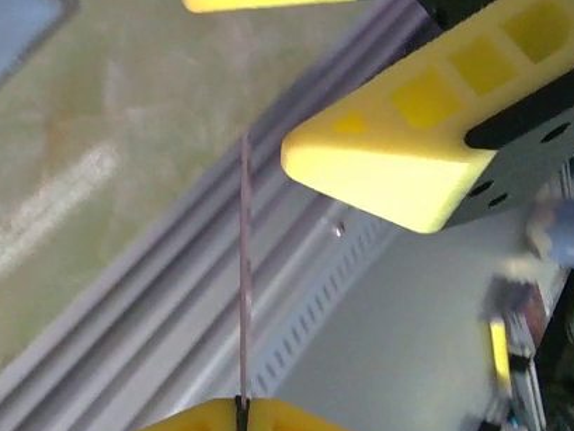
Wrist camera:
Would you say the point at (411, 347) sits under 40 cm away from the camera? No
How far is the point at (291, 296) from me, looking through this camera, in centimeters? 39.9 cm
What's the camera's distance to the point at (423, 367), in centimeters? 58.2 cm
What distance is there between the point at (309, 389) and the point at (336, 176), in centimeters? 34.5 cm
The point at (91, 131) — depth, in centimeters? 26.2 cm
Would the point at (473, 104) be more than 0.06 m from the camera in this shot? Yes
